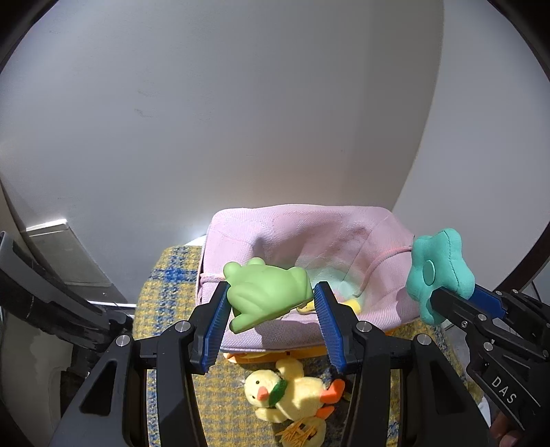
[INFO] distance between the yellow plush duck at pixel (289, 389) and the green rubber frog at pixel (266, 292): 19.9 cm
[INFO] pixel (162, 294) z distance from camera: 35.0 cm
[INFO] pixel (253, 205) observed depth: 43.5 cm
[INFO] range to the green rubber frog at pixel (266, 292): 10.6 cm
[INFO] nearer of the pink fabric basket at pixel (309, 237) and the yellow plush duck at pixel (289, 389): the yellow plush duck
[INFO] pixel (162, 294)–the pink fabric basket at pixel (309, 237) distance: 28.9 cm
